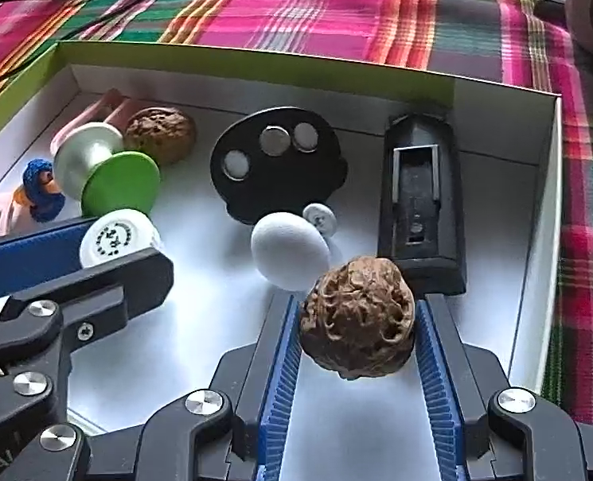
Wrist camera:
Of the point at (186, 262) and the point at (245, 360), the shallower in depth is the point at (245, 360).
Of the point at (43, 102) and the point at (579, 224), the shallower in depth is the point at (579, 224).
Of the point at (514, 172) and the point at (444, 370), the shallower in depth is the point at (444, 370).
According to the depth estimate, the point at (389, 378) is 13.5 cm from the camera.
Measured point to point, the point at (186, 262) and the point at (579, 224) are 13.9 cm apart.
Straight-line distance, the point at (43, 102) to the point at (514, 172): 22.5 cm.
